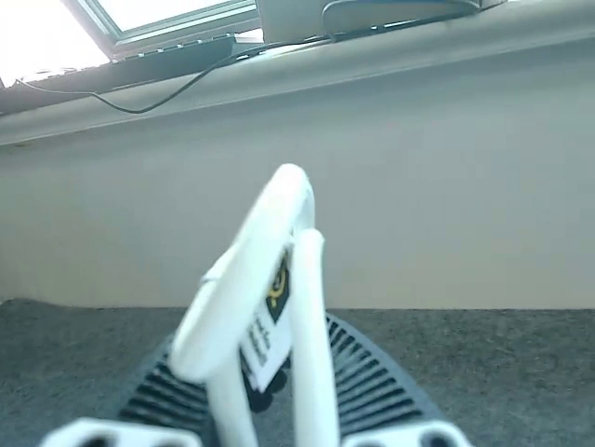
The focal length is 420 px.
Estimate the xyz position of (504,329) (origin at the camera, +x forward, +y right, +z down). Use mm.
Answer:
(357, 166, 89)

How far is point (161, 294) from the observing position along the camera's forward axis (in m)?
0.507

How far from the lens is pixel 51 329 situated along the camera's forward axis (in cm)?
49.9

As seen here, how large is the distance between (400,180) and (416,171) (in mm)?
16

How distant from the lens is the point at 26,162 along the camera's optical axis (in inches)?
17.42

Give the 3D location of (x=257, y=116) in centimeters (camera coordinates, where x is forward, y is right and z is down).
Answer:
(37.9, -4.6, -9.7)

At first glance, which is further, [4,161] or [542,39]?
[4,161]

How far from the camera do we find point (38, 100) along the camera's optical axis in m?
0.395

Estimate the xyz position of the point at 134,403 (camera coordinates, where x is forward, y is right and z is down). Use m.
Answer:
(0.082, -0.034, 0.035)

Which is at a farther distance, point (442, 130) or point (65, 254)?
point (65, 254)

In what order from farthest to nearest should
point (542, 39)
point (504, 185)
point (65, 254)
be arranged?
point (65, 254), point (504, 185), point (542, 39)

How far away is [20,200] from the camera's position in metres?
0.472

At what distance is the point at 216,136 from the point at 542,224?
1.045 feet

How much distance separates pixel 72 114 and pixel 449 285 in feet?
1.352

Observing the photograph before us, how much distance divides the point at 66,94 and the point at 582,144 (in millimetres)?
460

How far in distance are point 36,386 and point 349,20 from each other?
1.452 ft

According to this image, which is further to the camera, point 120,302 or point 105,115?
point 120,302

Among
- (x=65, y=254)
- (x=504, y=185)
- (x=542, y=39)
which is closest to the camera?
(x=542, y=39)

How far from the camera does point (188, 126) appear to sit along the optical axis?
39.2 centimetres

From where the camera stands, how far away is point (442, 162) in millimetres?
382

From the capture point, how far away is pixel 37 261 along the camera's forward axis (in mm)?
517

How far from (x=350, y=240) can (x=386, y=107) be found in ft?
0.456

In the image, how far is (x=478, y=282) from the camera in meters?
0.439
